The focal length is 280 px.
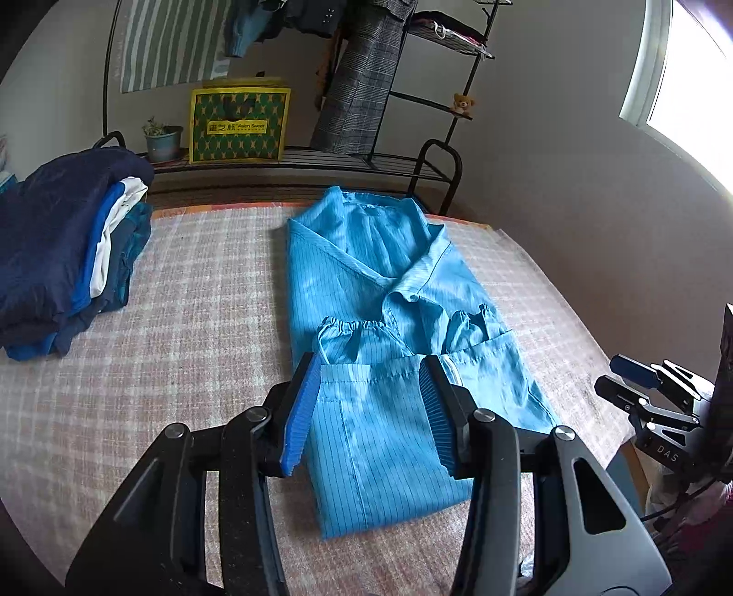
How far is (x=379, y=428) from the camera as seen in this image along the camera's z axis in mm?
233

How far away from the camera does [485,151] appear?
1.34 metres

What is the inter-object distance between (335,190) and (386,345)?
0.32 m

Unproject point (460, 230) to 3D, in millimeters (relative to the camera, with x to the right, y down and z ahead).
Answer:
(224, -147, 631)

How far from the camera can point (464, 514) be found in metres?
0.20

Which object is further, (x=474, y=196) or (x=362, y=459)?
(x=474, y=196)

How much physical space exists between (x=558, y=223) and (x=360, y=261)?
1090mm

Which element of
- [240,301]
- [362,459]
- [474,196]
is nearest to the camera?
[362,459]

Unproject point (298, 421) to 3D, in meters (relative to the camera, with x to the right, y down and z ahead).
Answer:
(-0.021, 0.039, 0.079)

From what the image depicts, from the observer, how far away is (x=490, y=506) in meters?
0.04

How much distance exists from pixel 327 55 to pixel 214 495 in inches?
40.18

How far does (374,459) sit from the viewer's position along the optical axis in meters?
0.21

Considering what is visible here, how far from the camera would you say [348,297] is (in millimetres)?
349

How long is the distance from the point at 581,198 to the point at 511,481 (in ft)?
4.24

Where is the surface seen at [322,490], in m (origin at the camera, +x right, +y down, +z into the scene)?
(-0.033, 0.152, 0.178)

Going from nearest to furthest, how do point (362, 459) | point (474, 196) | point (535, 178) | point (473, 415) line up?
1. point (473, 415)
2. point (362, 459)
3. point (535, 178)
4. point (474, 196)

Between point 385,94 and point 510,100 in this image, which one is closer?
point 385,94

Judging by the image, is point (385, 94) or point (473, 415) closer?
point (473, 415)

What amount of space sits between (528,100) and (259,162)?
51.03 inches

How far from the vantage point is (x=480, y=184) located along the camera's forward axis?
143.0 centimetres

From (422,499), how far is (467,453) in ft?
0.61

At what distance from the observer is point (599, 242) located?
83.8cm

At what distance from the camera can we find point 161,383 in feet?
0.72
